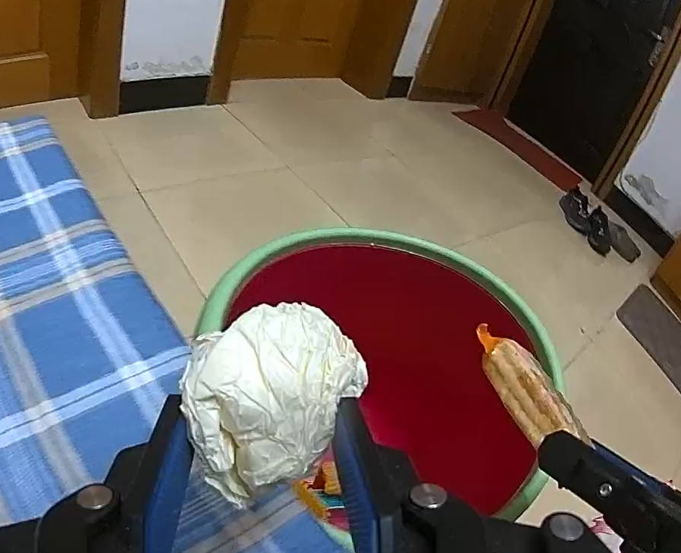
Could you check which is nearer to the camera, pixel [542, 91] or pixel [347, 92]? Format: JSON Answer: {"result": "pixel [347, 92]"}
Estimate the distance between the camera and pixel [108, 205]. In feet, please. Format: JSON Answer: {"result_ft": 3.6}
Which sits closer to the camera, pixel [560, 80] or pixel [329, 181], in this frame? Format: JSON Answer: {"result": "pixel [329, 181]"}
Checking: how far is pixel [649, 340] from pixel [560, 80]? In feet, please. Format: JSON Answer: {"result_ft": 5.6}
Compute the norm of the vector from pixel [164, 252] to pixel [108, 205]. In feet, please. Format: JSON Answer: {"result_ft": 0.8}
Which is the more distant of pixel [649, 340] and pixel [164, 252]? Format: JSON Answer: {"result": "pixel [649, 340]"}
What's the distance between pixel [347, 92] and pixel [329, 181]? In feet, please. Format: JSON Answer: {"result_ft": 2.9}
